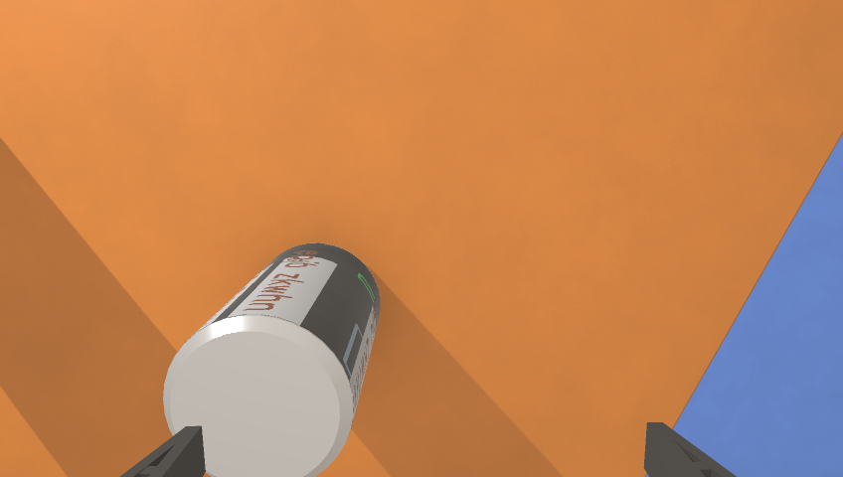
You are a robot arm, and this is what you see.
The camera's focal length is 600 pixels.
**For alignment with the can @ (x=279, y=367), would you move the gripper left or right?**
Left

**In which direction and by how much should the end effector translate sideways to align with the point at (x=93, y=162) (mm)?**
Left by 169 mm

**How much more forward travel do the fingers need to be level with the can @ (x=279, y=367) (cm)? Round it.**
7 cm

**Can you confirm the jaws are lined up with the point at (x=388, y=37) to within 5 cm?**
No

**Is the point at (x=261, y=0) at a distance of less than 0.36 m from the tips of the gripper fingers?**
Yes

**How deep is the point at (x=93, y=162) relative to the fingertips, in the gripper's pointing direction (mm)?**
197 mm

